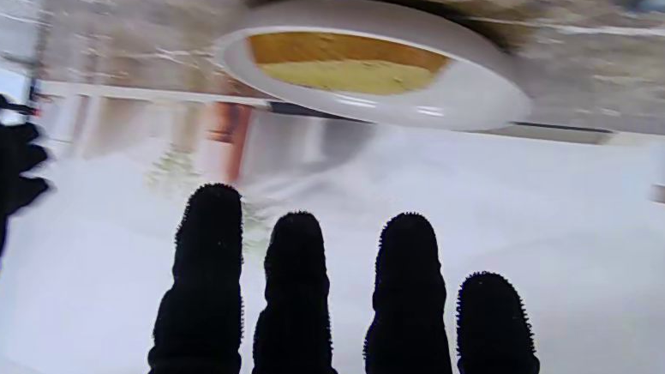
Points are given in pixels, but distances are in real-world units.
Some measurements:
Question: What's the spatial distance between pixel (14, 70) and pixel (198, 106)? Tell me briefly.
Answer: approx 36 centimeters

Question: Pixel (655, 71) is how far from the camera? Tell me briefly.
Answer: Approximately 36 centimeters.

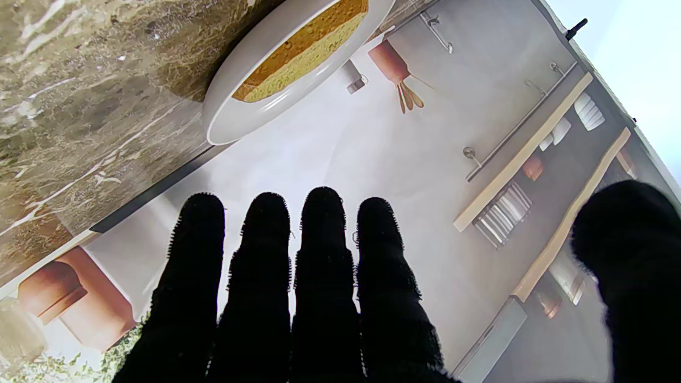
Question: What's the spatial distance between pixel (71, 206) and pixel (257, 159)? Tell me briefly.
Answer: approx 34 centimeters

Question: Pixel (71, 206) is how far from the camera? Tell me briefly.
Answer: Approximately 34 centimeters.

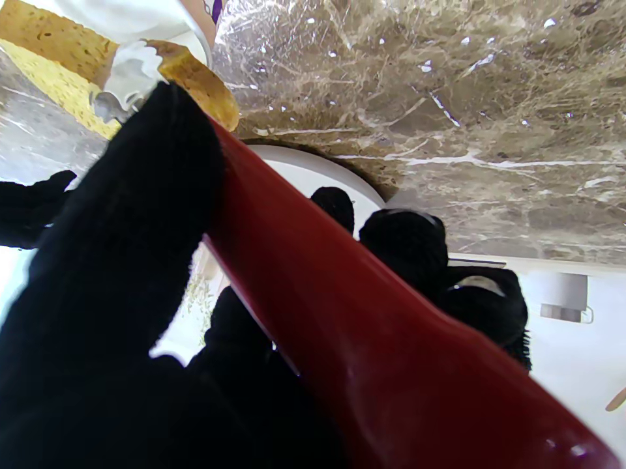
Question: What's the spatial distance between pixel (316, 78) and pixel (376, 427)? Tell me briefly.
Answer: approx 25 centimeters

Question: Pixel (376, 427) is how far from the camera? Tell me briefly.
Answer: Approximately 7 centimeters.

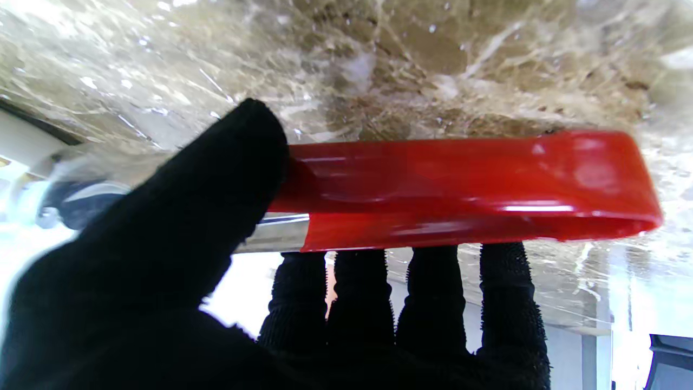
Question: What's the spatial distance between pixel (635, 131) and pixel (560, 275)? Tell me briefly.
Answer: approx 18 centimeters

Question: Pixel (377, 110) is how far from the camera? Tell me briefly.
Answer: Approximately 11 centimeters.

